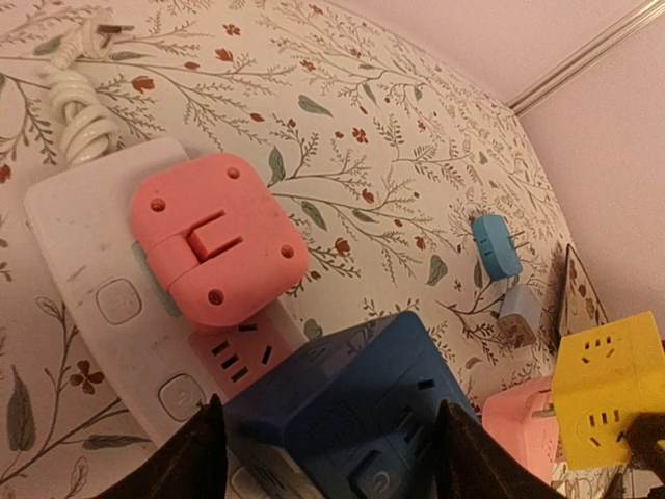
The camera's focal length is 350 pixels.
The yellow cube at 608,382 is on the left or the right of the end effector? Hmm, right.
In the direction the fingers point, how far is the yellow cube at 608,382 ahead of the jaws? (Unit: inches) 0.6 inches ahead.
